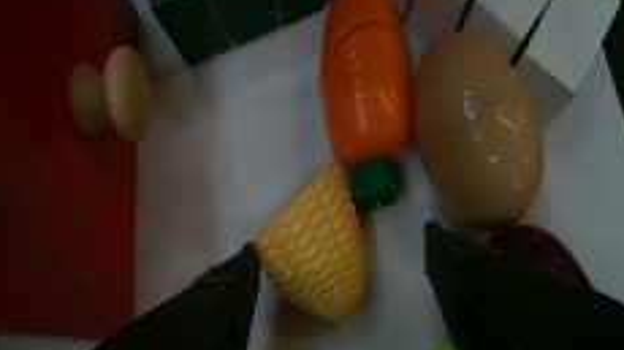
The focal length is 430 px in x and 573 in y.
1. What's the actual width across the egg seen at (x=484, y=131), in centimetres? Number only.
3.7
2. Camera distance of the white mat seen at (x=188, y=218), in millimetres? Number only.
173
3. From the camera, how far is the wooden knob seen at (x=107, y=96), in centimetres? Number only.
12.5
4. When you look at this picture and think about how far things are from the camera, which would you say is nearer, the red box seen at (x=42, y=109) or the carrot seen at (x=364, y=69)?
red box
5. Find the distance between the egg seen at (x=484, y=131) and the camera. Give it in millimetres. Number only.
135
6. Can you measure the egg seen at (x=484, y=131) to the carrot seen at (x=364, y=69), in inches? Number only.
1.7
